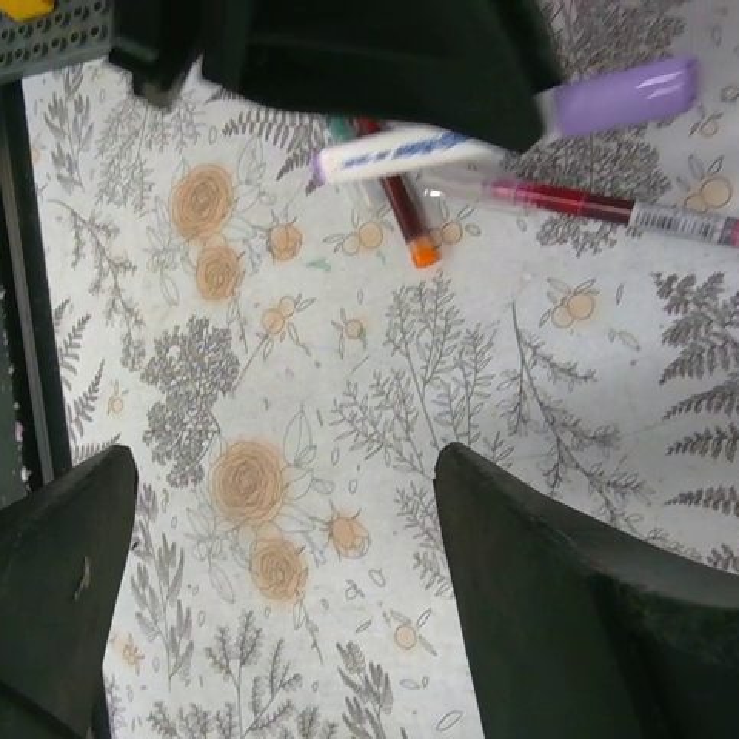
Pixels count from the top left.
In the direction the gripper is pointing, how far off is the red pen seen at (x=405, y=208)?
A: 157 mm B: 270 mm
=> A
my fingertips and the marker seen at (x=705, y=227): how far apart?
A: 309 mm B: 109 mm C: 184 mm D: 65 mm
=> C
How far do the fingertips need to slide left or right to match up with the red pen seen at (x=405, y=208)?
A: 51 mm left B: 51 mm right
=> B
